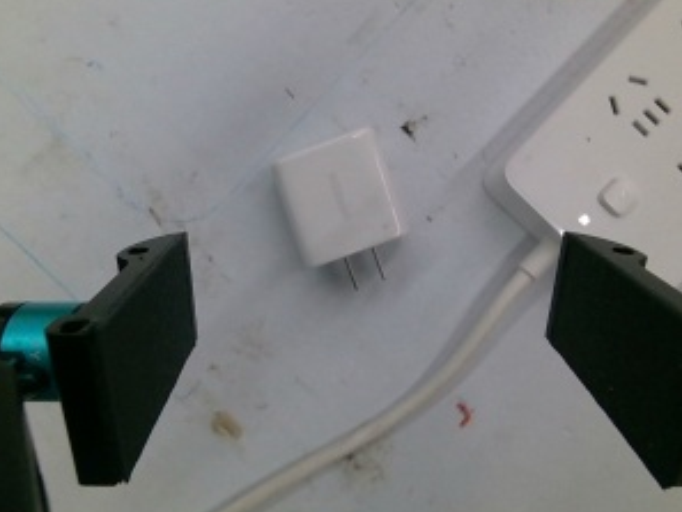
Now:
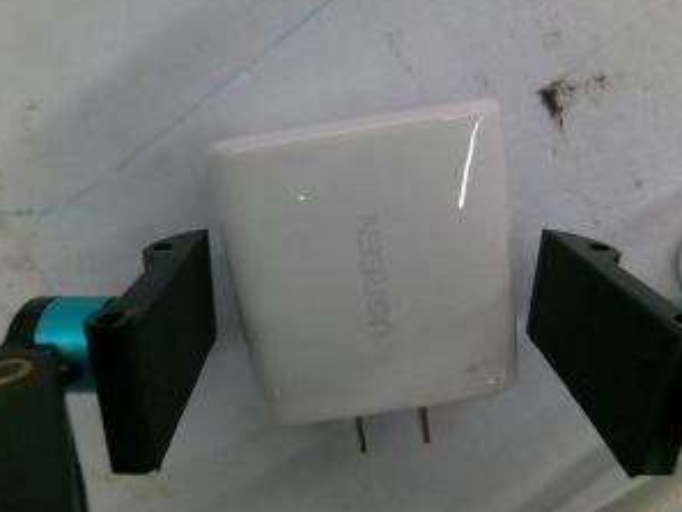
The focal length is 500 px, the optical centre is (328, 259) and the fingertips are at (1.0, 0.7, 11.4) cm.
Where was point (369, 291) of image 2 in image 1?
[338, 202]
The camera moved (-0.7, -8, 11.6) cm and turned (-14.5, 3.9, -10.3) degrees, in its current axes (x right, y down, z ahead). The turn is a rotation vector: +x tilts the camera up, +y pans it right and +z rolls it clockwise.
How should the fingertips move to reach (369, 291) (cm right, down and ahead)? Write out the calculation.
Same point in image 1: (338, 202)
Lens distortion: small
Corrected for the turn = (338, 202) rotated by (14.5, -3.9, 10.3) degrees = (326, 67)
Disparity in y = 67 - 291 = -224 px
Pixels from centre = 67 - 259 = -192 px
Depth = (focal length * move down - pixels from centre * move ahead) / disparity = (500 * (-8) - (-192) * 11.6) / (-224) = (-4000 - (-2227.2)) / (-224) = -1772.8 / (-224) = 7.9 cm
Right of the camera = (x - centre x) * depth / focal length = (369 - 328) * 7.9 / 500 = 0.6 cm
Down from the camera = (y - centre y) * depth / focal length = (291 - 259) * 7.9 / 500 = 0.5 cm
Offset = (right, down, depth) - fingertips = (0.6, 0.5, 7.9) - (1.0, 0.7, 11.4) = (-0.4, -0.2, -3.5) cm
If I closed now, would that point be between the fingertips? maybe
